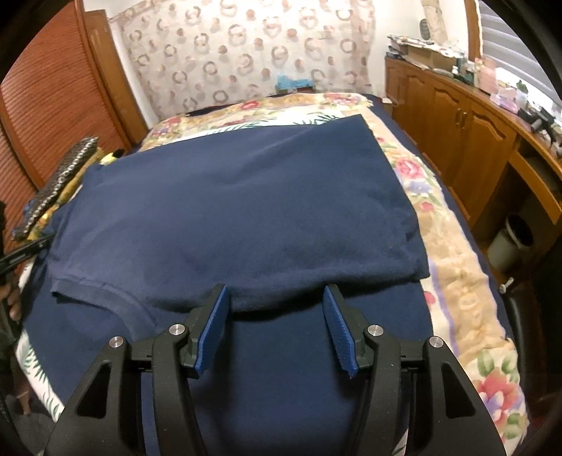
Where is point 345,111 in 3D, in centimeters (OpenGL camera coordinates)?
(36.0, 62.0, -94.1)

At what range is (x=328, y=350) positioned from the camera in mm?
102

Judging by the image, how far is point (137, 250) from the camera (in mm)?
166

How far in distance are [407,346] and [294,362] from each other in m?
0.060

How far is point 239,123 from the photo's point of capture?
3.356ft

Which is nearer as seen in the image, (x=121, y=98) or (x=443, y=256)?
(x=443, y=256)

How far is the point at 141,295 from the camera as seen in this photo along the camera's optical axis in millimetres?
137

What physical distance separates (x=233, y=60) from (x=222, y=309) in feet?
6.899

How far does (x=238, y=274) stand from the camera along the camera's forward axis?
136 mm

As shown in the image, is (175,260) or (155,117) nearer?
(175,260)

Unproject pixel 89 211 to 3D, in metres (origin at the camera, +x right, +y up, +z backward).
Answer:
(-0.283, 0.032, -0.238)

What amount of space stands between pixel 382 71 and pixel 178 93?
77.60 inches

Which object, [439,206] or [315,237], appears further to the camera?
[439,206]

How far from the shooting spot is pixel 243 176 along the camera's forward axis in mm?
200

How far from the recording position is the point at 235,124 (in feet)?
3.382

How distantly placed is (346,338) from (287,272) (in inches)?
2.43

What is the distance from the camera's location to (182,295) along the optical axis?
0.135 metres

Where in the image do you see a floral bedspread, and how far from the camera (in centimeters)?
[453,281], 33.6 centimeters
